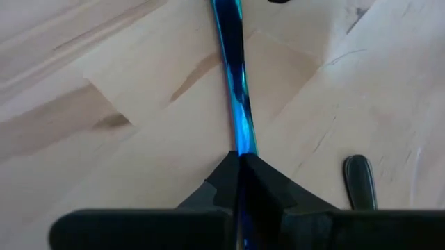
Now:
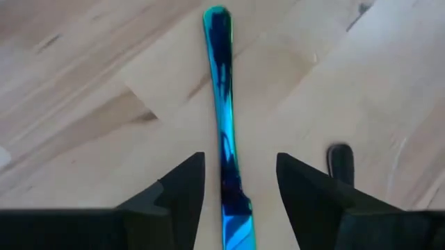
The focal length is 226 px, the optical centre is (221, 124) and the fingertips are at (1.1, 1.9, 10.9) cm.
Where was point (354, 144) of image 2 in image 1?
[370, 156]
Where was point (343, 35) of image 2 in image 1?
[344, 38]
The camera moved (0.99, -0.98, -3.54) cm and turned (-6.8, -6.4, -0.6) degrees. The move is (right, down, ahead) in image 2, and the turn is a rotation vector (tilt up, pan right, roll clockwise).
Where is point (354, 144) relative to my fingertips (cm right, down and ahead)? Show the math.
In image 1: (370, 156)
Lens distortion: small
With the camera's turn undone = (370, 156) rotated by (6.8, 6.4, 0.6) degrees = (407, 132)
Parallax in x = 407 - 354 = 53 px
Pixels from centre = 407 - 221 = 186 px
Depth = (focal length * move right - pixels from centre * move ahead) / parallax = (226 * 0.99 - 186 * (-3.54)) / 53 = (223.74 - (-658.44)) / 53 = 882.18 / 53 = 16.6 cm
Right of the camera = (x - centre x) * depth / focal length = (354 - 221) * 16.6 / 226 = 9.8 cm
Down from the camera = (y - centre y) * depth / focal length = (144 - 124) * 16.6 / 226 = 1.5 cm
Offset = (right, down, depth) - fingertips = (9.8, 1.5, 16.6) - (1.1, 1.9, 10.9) = (8.7, -0.4, 5.7) cm
Between the fingers? no
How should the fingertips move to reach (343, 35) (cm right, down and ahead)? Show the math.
In image 1: (344, 38)
Lens distortion: small
With the camera's turn undone = (344, 38) rotated by (6.8, 6.4, 0.6) degrees = (389, -1)
Parallax in x = 389 - 343 = 46 px
Pixels from centre = 389 - 221 = 168 px
Depth = (focal length * move right - pixels from centre * move ahead) / parallax = (226 * 0.99 - 168 * (-3.54)) / 46 = (223.74 - (-594.72)) / 46 = 818.46 / 46 = 17.8 cm
Right of the camera = (x - centre x) * depth / focal length = (343 - 221) * 17.8 / 226 = 9.6 cm
Down from the camera = (y - centre y) * depth / focal length = (35 - 124) * 17.8 / 226 = -7.0 cm
Offset = (right, down, depth) - fingertips = (9.6, -7.0, 17.8) - (1.1, 1.9, 10.9) = (8.5, -8.9, 6.9) cm
Between the fingers? no
